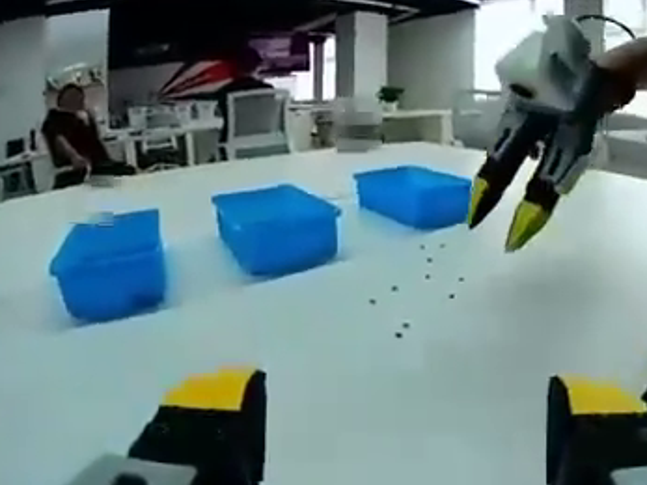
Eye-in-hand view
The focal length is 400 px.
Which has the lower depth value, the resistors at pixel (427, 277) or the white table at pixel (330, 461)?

white table

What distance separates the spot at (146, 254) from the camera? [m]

0.344

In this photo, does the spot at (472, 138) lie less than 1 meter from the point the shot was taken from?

no

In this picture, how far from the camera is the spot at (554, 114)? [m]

0.279

